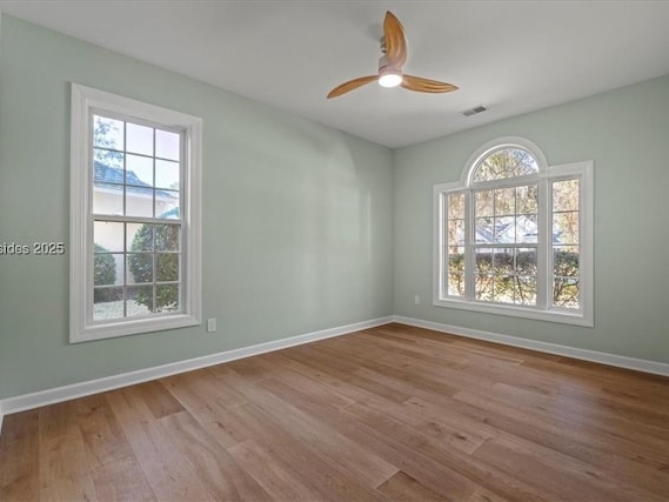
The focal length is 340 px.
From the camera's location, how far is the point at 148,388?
282 centimetres

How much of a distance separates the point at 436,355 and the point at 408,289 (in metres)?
1.63

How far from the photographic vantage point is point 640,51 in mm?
2620

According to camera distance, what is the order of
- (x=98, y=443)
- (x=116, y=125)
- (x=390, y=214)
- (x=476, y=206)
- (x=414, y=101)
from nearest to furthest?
1. (x=98, y=443)
2. (x=116, y=125)
3. (x=414, y=101)
4. (x=476, y=206)
5. (x=390, y=214)

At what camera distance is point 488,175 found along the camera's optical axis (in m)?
4.28

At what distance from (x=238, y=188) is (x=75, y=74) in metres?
1.48

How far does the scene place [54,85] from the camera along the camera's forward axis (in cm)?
260

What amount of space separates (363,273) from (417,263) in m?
0.81

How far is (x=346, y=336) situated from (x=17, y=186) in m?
3.40

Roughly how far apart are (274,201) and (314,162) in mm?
791

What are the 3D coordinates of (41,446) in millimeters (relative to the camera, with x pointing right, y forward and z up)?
(-1644, 2018, -1099)

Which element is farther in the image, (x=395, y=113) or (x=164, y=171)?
(x=395, y=113)

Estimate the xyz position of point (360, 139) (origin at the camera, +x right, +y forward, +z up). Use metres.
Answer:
(0.38, 4.85, 1.58)

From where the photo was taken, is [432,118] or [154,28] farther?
[432,118]

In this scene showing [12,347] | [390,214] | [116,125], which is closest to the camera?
[12,347]

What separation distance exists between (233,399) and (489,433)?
1780 mm

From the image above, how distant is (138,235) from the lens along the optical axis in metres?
3.06

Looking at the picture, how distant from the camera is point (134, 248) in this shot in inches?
120

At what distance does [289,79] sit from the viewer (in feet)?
10.6

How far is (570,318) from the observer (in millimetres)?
3517

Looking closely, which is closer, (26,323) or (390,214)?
(26,323)

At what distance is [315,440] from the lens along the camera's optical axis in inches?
80.0

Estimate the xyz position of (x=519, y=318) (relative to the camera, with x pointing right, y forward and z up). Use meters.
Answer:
(2.15, 3.91, -0.78)
